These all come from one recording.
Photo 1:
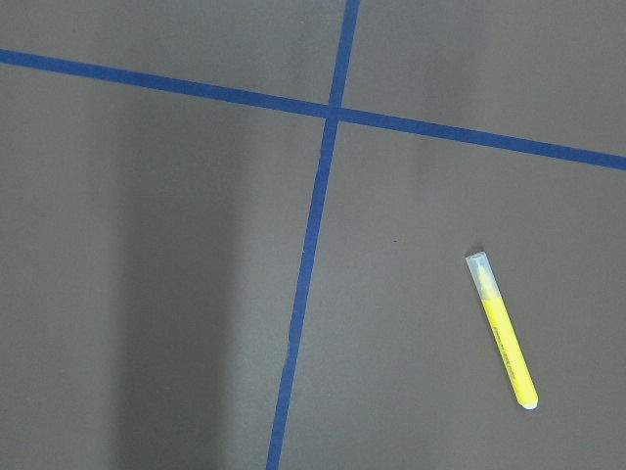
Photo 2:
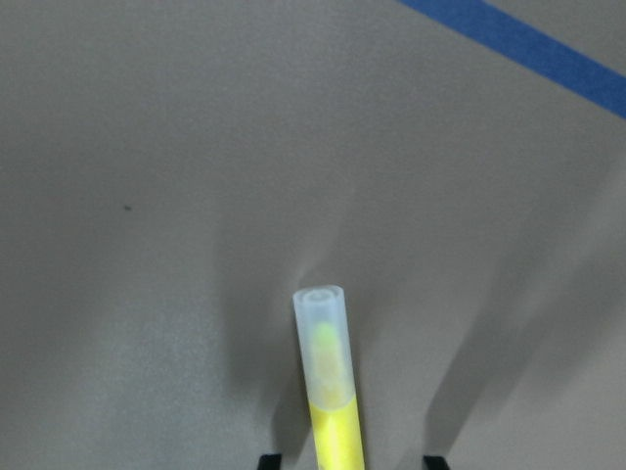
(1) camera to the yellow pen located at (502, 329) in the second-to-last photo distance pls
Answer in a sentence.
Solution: I'd estimate 36.5 cm.
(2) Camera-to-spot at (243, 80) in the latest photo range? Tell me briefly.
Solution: Maybe 13.0 cm.
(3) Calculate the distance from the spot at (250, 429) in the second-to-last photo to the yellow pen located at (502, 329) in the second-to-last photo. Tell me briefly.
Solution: About 22.2 cm.
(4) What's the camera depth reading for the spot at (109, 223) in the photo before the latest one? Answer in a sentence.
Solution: I'd say 35.3 cm.
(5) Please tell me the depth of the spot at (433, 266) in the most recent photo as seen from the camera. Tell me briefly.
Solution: Approximately 14.6 cm.
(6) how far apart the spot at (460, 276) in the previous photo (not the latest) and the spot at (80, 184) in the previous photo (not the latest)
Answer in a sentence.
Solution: My estimate is 31.0 cm.
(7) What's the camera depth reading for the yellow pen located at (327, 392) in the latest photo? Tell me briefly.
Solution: 14.2 cm or so.
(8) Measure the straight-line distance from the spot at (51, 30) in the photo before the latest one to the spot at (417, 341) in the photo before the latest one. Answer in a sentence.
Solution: I'd say 37.2 cm.
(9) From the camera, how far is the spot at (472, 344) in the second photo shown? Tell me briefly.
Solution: Somewhere near 15.3 cm.
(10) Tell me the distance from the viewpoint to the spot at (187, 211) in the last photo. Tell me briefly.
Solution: Close to 13.9 cm.
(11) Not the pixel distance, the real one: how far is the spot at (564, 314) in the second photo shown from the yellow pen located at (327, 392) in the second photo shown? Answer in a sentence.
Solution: I get 8.4 cm.
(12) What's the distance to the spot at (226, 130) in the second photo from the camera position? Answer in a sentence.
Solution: It's roughly 13.3 cm from the lens.
